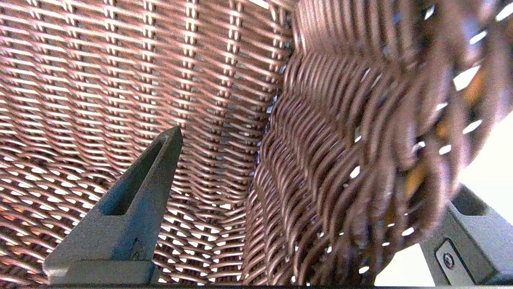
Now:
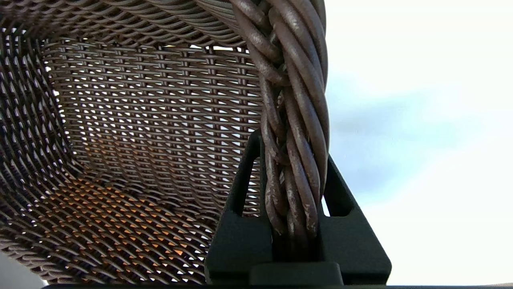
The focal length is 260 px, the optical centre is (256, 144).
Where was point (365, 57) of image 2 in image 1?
out of view
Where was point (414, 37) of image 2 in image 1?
out of view
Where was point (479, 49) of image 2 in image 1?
out of view
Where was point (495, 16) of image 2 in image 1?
out of view
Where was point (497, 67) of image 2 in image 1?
out of view
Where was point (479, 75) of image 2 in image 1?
out of view
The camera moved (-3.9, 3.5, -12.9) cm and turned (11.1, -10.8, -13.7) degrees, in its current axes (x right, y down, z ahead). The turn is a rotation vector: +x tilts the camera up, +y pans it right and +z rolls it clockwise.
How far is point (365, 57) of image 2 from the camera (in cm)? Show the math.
In image 1: out of view, so can't triangulate
Depth ≈ 40.0 cm
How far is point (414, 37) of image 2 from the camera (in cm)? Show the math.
In image 1: out of view, so can't triangulate
Depth ≈ 37.1 cm
